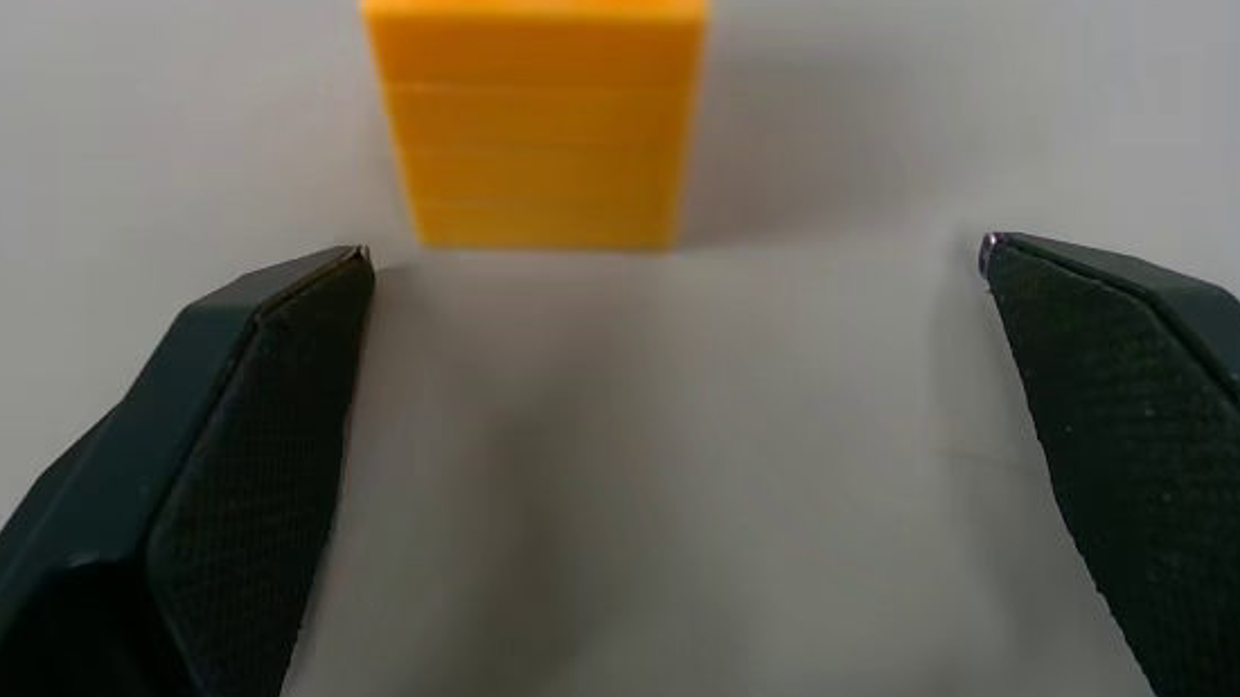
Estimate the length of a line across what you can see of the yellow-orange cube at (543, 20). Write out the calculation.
True size ~ 3.0 cm
Edges: (363, 16), (705, 25)
Size in the image = sqrt((705 - 363)**2 + (25 - 16)**2) = 342 px
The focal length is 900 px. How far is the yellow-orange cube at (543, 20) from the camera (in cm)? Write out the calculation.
Depth = focal length * true size / size in the image = 900 * 3.0 / 342 = 7.9 cm
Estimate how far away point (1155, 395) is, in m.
0.069
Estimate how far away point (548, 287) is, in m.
0.106
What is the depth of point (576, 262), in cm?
10.8
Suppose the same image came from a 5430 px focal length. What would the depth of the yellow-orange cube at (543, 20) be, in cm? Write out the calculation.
Depth = focal length * true size / size in the image = 5430 * 3.0 / 342 = 47.6 cm
